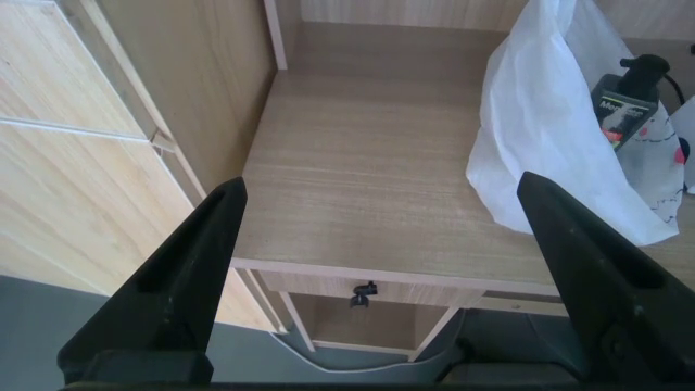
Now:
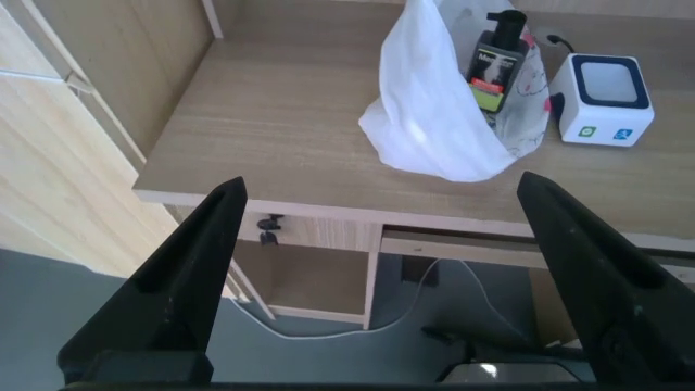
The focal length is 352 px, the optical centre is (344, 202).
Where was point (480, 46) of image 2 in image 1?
[604, 93]
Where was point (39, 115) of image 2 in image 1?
[108, 172]
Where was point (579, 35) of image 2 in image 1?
hidden
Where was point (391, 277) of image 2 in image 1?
hidden
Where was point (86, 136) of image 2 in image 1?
[157, 192]
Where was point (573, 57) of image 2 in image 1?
out of view
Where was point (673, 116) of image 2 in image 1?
out of view
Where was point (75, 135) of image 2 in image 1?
[144, 191]
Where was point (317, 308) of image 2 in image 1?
[365, 344]
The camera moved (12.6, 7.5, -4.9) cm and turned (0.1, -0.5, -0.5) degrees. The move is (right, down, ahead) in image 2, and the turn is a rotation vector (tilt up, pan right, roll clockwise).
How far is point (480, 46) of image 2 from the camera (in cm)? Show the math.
Match in image 1: (604, 93)
Lens distortion: small
Corrected for the turn = (604, 93) rotated by (-0.1, 0.5, 0.5) degrees = (610, 95)
Disparity in x = 610 - 480 = 130 px
Pixels from centre = 610 - 344 = 266 px
Depth = (focal length * move right - pixels from centre * move ahead) / disparity = (352 * 12.6 - 266 * (-4.9)) / 130 = (4435.2 - (-1303.4)) / 130 = 5738.6 / 130 = 44.1 cm
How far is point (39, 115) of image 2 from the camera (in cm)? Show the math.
Match in image 1: (108, 172)
Lens distortion: small
Corrected for the turn = (108, 172) rotated by (-0.1, 0.5, 0.5) degrees = (113, 171)
Disparity in x = 113 - 39 = 74 px
Pixels from centre = 113 - 344 = -231 px
Depth = (focal length * move right - pixels from centre * move ahead) / disparity = (352 * 12.6 - (-231) * (-4.9)) / 74 = (4435.2 - 1131.9) / 74 = 3303.3 / 74 = 44.6 cm
